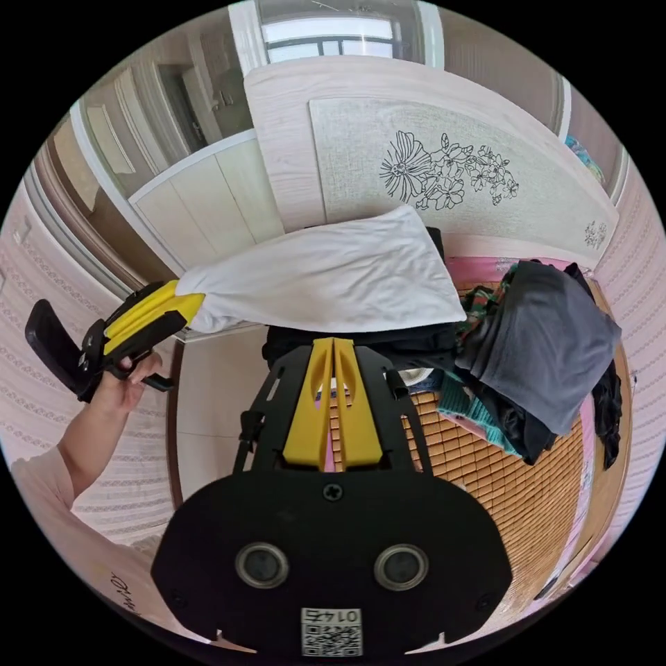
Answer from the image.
Q1. distance camera the spot at pixel (x=356, y=499)
[a] 4.1cm
[b] 8.8cm
[c] 18.7cm
[d] 39.7cm
A1. a

Q2. What depth does the camera see the spot at pixel (x=390, y=500) at?
[a] 4.0cm
[b] 8.1cm
A2. a

Q3. What's the z-distance of the spot at pixel (x=404, y=499) from the camera?
[a] 2.1cm
[b] 4.0cm
[c] 14.5cm
[d] 7.6cm
A3. b

Q4. Estimate the distance that separates the spot at pixel (x=399, y=485) and the spot at pixel (x=388, y=501).
A4. 0.6cm

Q5. Distance from camera to the spot at pixel (x=279, y=476): does it exceed 2cm?
[a] No
[b] Yes
A5. b

Q6. Looking at this photo, what's the depth of the spot at pixel (x=303, y=505)?
[a] 2.9cm
[b] 2.0cm
[c] 1.5cm
[d] 4.0cm
A6. d

Q7. Report the depth value at the spot at pixel (x=388, y=501).
[a] 8.1cm
[b] 4.0cm
[c] 16.2cm
[d] 32.7cm
A7. b

Q8. Could you check if the spot at pixel (x=399, y=485) is closer to the camera than 7cm?
[a] Yes
[b] No
A8. a

